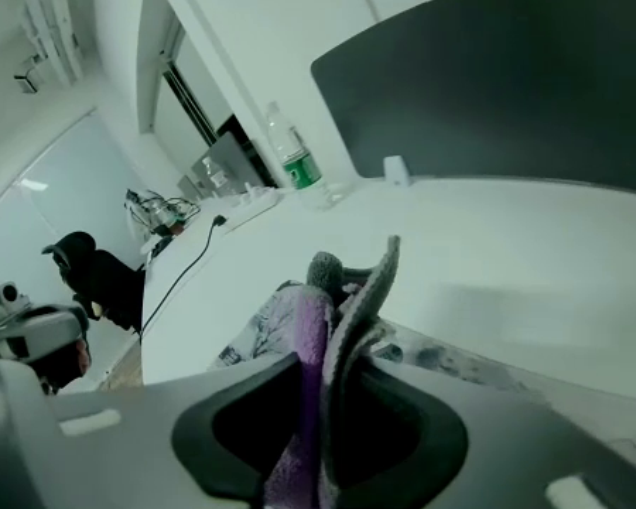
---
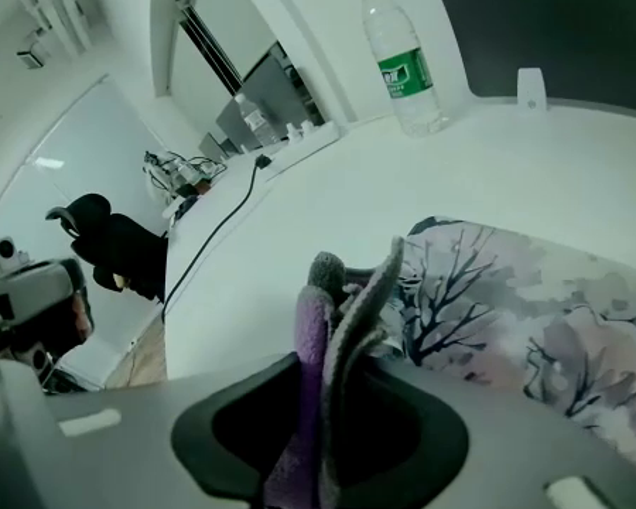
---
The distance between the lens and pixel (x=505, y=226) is 13 centimeters.
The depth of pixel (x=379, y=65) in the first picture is 23 centimeters.
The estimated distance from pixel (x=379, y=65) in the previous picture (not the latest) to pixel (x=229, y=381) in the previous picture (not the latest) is 36 centimeters.
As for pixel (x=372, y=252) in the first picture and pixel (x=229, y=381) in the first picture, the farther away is pixel (x=372, y=252) in the first picture.
